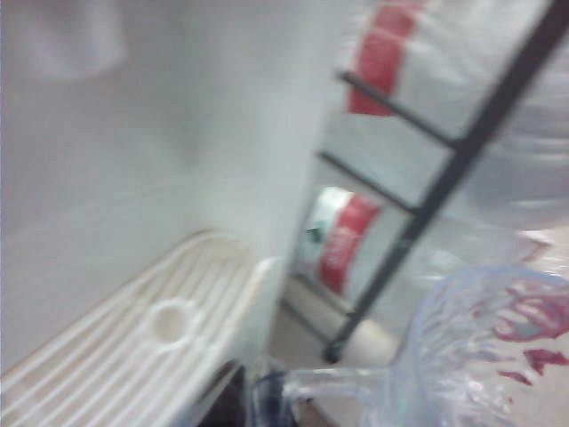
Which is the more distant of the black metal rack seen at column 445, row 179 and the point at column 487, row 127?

black metal rack seen at column 445, row 179

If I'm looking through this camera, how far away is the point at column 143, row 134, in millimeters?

141

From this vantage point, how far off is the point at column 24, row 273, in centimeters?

13.6

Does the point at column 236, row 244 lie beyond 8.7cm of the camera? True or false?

true

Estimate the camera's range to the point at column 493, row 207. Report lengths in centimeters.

39.4

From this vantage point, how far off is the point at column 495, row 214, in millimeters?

401

